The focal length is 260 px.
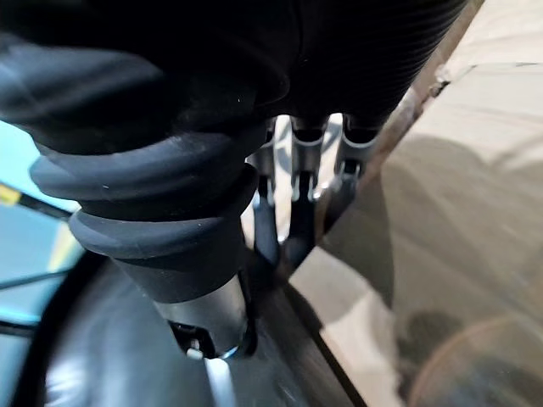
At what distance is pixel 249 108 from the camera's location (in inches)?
2.55

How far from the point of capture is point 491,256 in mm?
130

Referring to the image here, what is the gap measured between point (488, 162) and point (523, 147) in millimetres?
34

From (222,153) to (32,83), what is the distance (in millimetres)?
39

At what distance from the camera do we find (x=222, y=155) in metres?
0.06

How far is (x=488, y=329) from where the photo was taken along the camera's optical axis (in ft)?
0.40

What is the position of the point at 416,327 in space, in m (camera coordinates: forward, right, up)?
(0.144, 0.085, -0.064)

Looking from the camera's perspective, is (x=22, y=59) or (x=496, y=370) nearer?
(x=22, y=59)

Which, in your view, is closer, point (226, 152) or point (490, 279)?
point (226, 152)

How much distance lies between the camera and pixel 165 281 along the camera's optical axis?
83 millimetres

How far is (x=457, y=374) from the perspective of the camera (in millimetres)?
115

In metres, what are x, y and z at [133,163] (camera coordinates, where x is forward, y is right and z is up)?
(0.061, -0.032, 0.012)

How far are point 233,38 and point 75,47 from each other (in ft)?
0.10

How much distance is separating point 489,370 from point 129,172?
15.3 centimetres

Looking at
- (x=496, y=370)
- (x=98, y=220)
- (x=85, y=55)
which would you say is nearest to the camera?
(x=85, y=55)

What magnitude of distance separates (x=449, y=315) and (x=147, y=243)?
16.3cm

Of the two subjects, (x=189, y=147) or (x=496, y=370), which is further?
(x=496, y=370)

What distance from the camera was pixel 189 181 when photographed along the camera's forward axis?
64 mm

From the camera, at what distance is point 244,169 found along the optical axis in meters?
0.07

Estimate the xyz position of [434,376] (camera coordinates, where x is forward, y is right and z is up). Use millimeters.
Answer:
(118, 79, -76)

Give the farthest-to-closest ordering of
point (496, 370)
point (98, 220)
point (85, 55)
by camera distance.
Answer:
point (496, 370) > point (98, 220) > point (85, 55)

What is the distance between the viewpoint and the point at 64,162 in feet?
0.20
